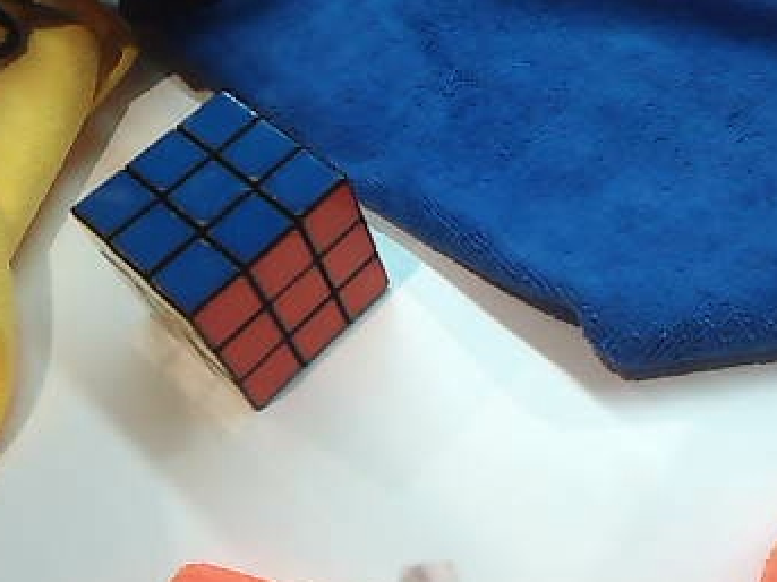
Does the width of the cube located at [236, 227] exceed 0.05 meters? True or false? true
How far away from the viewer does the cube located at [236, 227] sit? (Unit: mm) approx. 278 millimeters
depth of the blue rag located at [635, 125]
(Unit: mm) approx. 347 millimeters
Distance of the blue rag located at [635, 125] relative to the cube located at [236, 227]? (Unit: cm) approx. 14.0 centimeters
